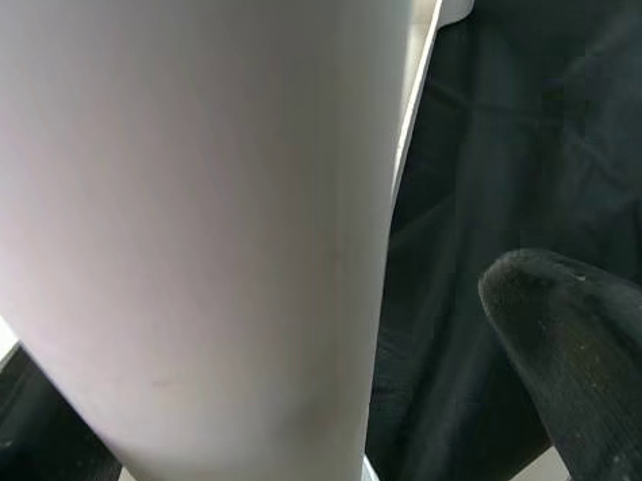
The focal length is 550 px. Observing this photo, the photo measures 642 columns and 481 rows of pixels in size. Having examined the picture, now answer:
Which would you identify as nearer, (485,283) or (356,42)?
(356,42)

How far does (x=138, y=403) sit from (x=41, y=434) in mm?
13

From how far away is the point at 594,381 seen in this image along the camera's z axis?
73mm

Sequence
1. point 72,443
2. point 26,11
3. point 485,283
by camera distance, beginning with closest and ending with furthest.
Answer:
point 26,11 < point 72,443 < point 485,283

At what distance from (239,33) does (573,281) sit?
0.201 feet

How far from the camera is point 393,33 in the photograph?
0.052 meters

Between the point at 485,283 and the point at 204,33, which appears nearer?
the point at 204,33

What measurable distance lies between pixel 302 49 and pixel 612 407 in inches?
2.22

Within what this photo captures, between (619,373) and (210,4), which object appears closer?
(210,4)

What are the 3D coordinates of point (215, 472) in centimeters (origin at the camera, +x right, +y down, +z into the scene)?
(-1.3, 2.9, 6.9)

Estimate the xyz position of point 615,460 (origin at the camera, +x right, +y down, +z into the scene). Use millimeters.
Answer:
(34, 26, 68)

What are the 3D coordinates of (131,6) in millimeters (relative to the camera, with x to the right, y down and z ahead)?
(-15, -19, 42)

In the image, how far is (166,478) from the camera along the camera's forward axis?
71 millimetres

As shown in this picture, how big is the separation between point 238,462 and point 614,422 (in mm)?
45

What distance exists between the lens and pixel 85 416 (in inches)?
2.59

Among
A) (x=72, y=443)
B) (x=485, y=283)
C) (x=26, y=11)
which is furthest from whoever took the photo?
(x=485, y=283)

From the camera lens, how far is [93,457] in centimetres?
6.9

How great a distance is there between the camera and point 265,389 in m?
0.061

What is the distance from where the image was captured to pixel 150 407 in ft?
0.198

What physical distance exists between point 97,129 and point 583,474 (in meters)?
0.075

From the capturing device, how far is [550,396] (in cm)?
8.6

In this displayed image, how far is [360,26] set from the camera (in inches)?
1.90

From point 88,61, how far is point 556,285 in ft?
0.231
